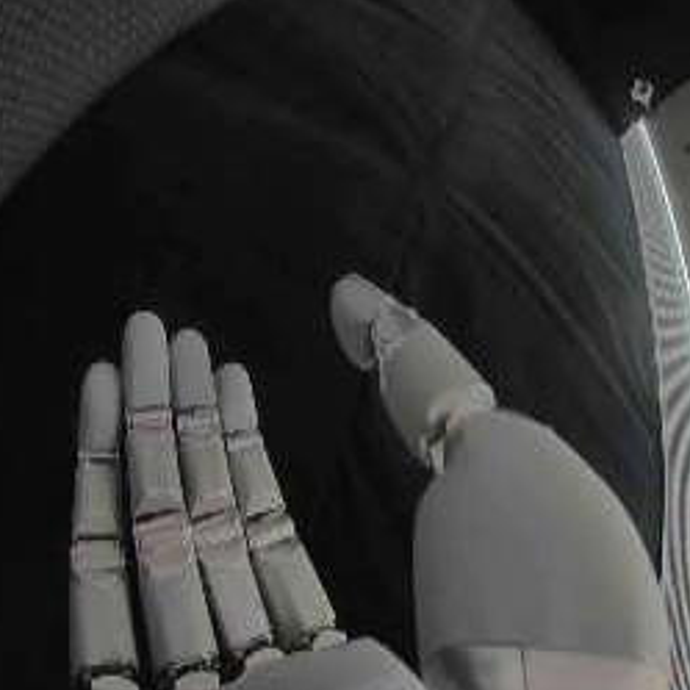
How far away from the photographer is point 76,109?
23.7 cm

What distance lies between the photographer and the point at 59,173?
23.5 centimetres

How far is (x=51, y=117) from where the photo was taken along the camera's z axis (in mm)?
212

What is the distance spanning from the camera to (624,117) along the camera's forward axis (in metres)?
2.257
